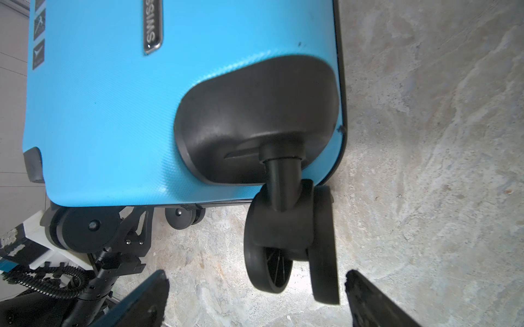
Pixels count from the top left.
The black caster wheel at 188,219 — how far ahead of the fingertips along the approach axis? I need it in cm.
19

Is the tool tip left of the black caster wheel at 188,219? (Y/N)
N

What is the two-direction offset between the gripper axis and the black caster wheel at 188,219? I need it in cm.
11 left, 12 down

